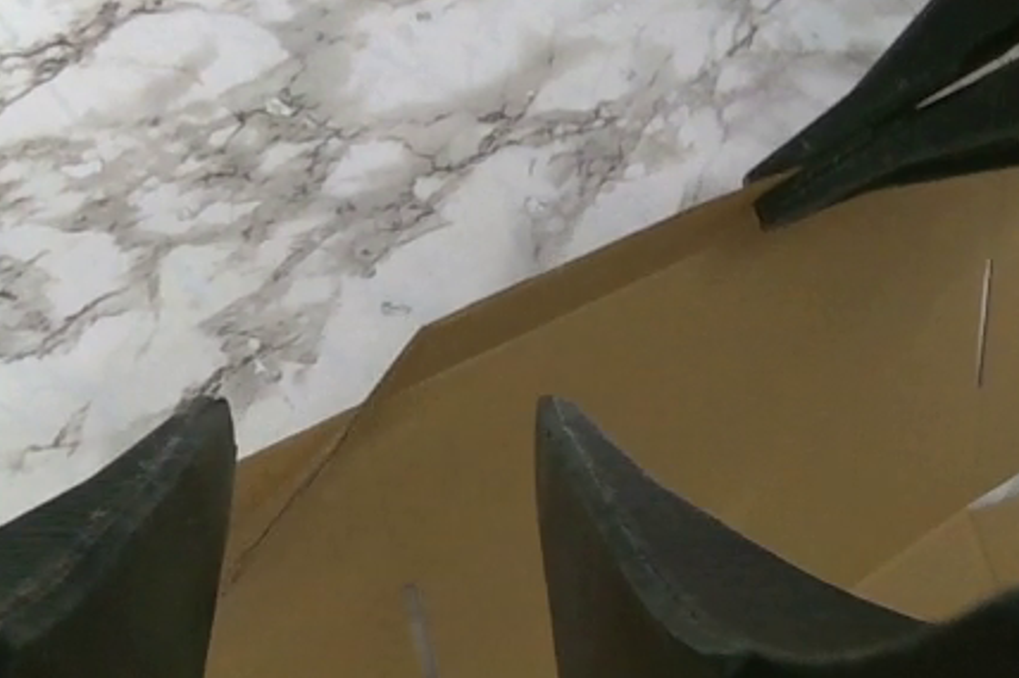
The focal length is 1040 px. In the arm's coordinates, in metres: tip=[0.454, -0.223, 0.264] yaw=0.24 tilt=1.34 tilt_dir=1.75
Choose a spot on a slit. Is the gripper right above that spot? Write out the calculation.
Slit: at (410, 593)
Where the gripper would land: (276, 575)
Gap right in the image ≈ 0.038 m
Gap up in the image ≈ 0.001 m
Image right, in the arm's axes = (cos(yaw), sin(yaw)) = (cos(0.24), sin(0.24)) = (0.971, 0.238)
Image up, in the arm's axes = (-sin(yaw), cos(yaw)) = (-0.238, 0.971)
Move = gap right · image right + gap up · image up = 0.038 · (0.971, 0.238) + 0.001 · (-0.238, 0.971) = (0.037, 0.010) m
New position = tip + move = (0.454, -0.223) + (0.037, 0.010) = (0.491, -0.213) m
Length of the move = √(0.037² + 0.010²) = 0.038 m
Lined up (within 0.02 m)? 0.038 ≥ 0.02, so no
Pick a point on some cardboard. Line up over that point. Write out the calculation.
Cardboard: at (832, 367)
Where the gripper would land: (276, 575)
Gap right in the image ≈ 0.170 m
Gap up in the image ≈ 0.073 m
Image right, in the arm's axes = (cos(yaw), sin(yaw)) = (cos(0.24), sin(0.24)) = (0.971, 0.238)
Image up, in the arm's axes = (-sin(yaw), cos(yaw)) = (-0.238, 0.971)
Move = gap right · image right + gap up · image up = 0.170 · (0.971, 0.238) + 0.073 · (-0.238, 0.971) = (0.148, 0.111) m
New position = tip + move = (0.454, -0.223) + (0.148, 0.111) = (0.602, -0.112) m
Length of the move = √(0.148² + 0.111²) = 0.185 m
Lined up before the move (within 0.02 m)? 0.185 ≥ 0.02, so no
